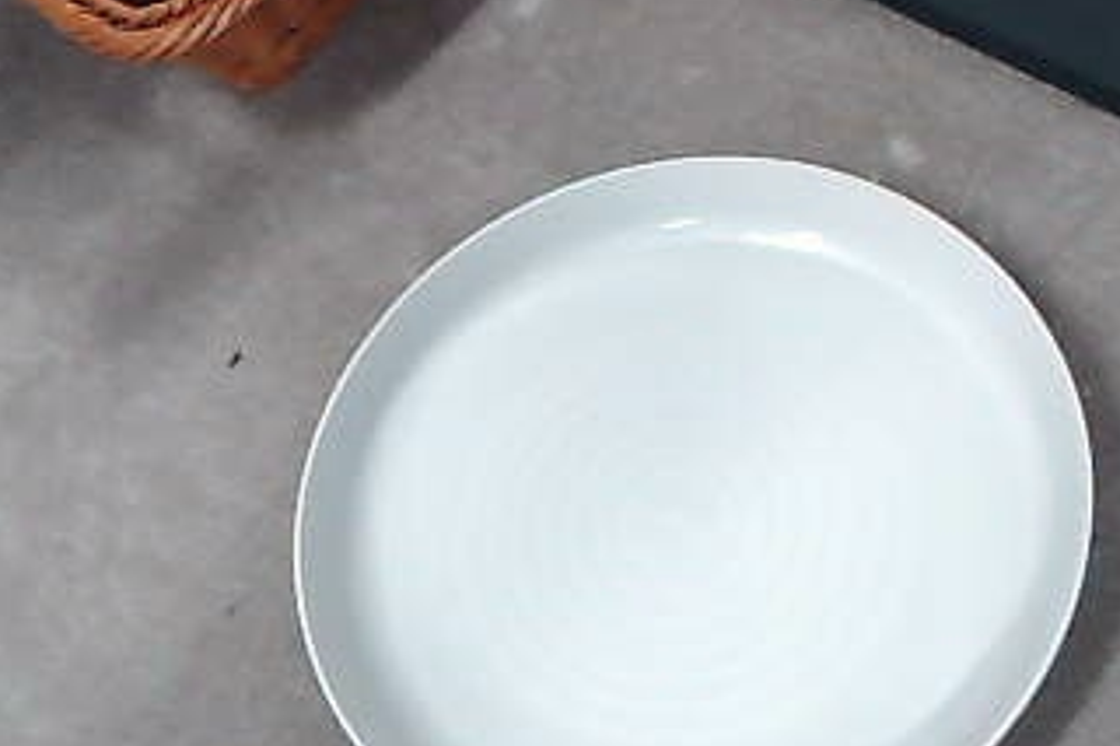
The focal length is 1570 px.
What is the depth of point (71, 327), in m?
0.479
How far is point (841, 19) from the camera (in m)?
0.427
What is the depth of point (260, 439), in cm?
43.7
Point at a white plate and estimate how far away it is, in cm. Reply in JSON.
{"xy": [698, 492], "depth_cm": 38.1}
